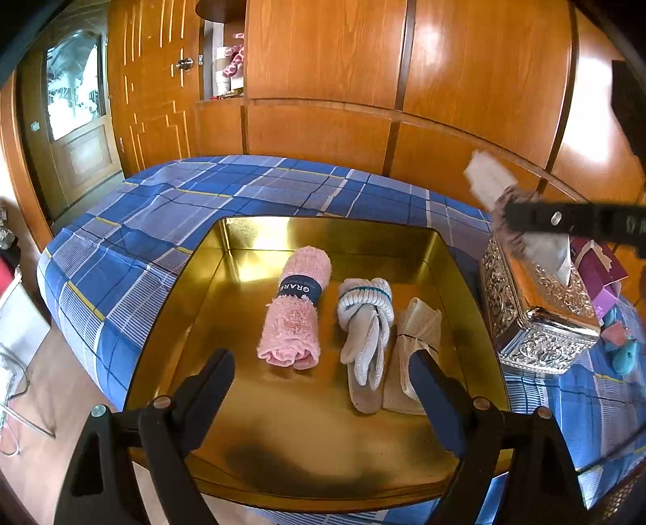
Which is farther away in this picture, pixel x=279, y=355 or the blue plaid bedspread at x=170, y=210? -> The blue plaid bedspread at x=170, y=210.
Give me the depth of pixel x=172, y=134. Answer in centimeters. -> 98.3 cm.
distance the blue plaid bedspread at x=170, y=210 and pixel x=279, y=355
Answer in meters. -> 0.370 m.
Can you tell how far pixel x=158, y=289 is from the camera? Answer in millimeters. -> 251 mm.
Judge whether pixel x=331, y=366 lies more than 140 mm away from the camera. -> Yes.
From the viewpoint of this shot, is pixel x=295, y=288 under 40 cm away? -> Yes.
